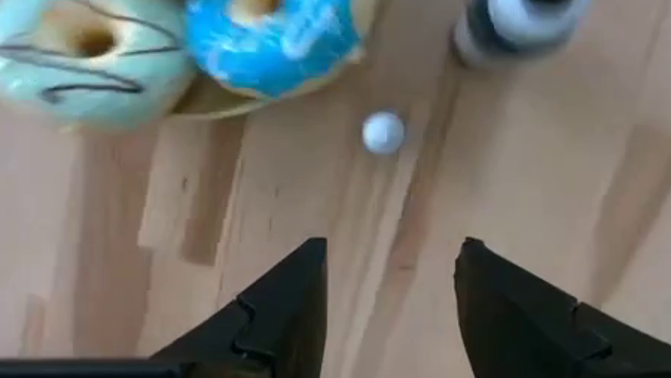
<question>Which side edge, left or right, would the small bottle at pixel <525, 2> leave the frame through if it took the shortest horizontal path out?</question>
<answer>Right.</answer>
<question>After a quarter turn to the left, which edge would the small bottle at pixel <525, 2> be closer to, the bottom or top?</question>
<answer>Top.</answer>
